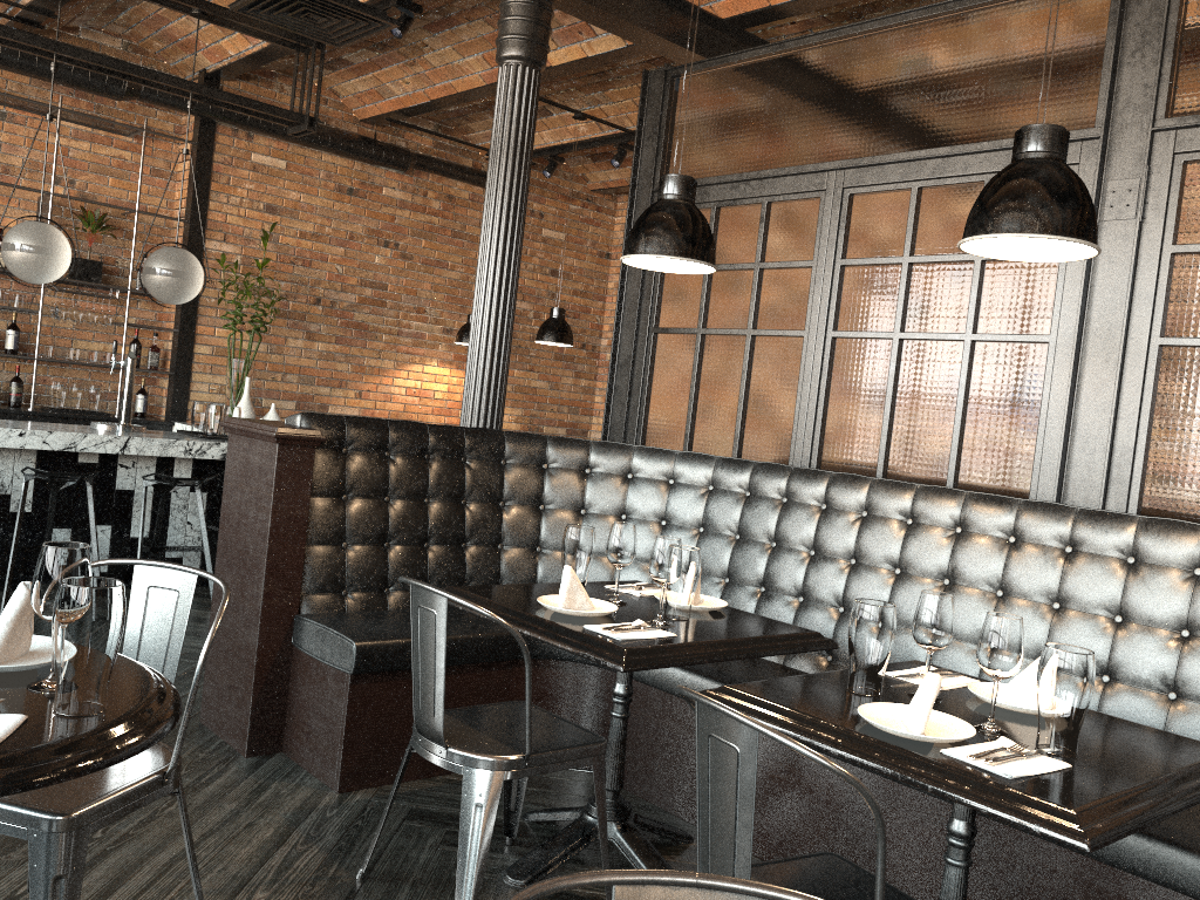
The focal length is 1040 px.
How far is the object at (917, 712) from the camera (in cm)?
211.2
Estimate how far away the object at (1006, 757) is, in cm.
198.4
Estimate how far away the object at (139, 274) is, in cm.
774.9
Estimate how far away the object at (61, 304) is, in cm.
732.6
